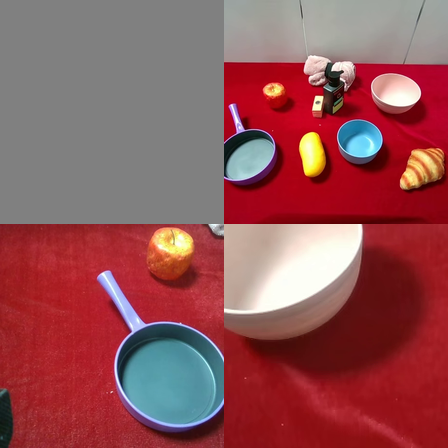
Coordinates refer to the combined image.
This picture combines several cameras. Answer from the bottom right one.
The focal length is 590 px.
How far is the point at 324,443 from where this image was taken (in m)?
0.434

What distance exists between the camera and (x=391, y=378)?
45.9 centimetres

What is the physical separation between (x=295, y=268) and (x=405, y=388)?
0.546 feet

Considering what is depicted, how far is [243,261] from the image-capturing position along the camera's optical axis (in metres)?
0.539

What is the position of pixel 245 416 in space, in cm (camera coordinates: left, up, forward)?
(6.7, -6.0, 46.2)

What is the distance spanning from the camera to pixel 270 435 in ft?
1.467

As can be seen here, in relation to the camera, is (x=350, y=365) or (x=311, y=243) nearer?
(x=350, y=365)

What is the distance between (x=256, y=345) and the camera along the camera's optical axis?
0.505m

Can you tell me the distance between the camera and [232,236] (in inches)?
20.82

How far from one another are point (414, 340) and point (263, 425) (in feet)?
0.442

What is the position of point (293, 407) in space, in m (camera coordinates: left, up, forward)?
(0.032, -0.054, 0.459)

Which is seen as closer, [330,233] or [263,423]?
[263,423]

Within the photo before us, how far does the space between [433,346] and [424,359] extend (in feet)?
0.050

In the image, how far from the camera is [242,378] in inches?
19.11

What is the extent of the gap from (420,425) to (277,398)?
0.114m

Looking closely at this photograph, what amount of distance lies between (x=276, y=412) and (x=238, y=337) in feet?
0.283

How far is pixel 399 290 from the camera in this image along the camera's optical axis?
0.516 meters

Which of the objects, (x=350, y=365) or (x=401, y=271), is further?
(x=401, y=271)

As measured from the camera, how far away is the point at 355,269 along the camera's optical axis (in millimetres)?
467

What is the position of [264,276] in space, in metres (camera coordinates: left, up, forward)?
(0.064, 0.054, 0.545)

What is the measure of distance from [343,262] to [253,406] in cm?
14.4
